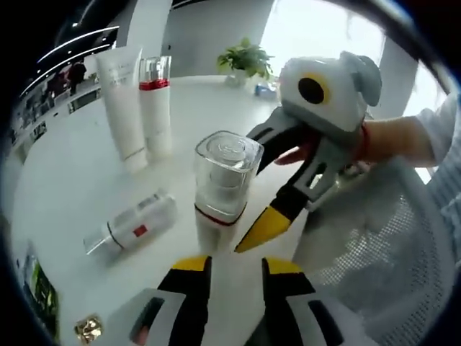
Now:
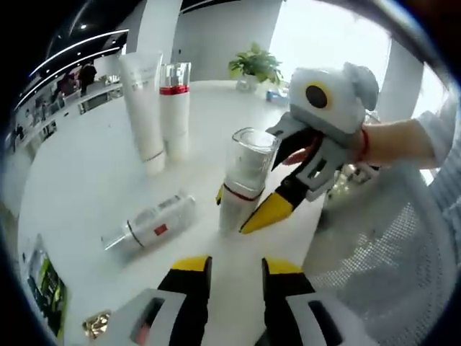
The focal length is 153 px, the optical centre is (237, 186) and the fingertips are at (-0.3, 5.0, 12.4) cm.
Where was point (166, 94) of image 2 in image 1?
[145, 90]
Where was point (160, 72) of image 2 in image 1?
[139, 67]
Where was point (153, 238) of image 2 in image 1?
[133, 240]
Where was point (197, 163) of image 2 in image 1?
[178, 160]
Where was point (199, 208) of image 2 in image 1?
[178, 207]
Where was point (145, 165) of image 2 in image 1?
[124, 164]
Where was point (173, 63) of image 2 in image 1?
[154, 57]
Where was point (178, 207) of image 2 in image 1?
[157, 207]
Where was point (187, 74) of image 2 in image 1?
[167, 68]
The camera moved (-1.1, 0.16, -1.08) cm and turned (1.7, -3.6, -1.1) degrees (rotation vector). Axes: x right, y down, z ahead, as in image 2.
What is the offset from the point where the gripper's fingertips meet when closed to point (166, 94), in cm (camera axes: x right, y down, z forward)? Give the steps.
Match in image 1: (145, 90)
Lens distortion: too large to triangulate
Depth ≈ 16.7 cm
Right of the camera ≈ -9.9 cm
Down from the camera ≈ -12.7 cm
From the fingertips = (right, down, depth) - fingertips = (-9.9, -12.7, 16.7) - (-0.3, 5.0, 12.4) = (-9.6, -17.7, 4.3) cm
Between the fingers? no
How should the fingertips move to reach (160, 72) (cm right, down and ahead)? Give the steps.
Match in image 1: (139, 67)
Lens distortion: too large to triangulate
Depth ≈ 13.9 cm
Right of the camera ≈ -10.1 cm
Down from the camera ≈ -15.0 cm
From the fingertips = (right, down, depth) - fingertips = (-10.1, -15.0, 13.9) - (-0.3, 5.0, 12.4) = (-9.8, -20.0, 1.5) cm
Between the fingers? no
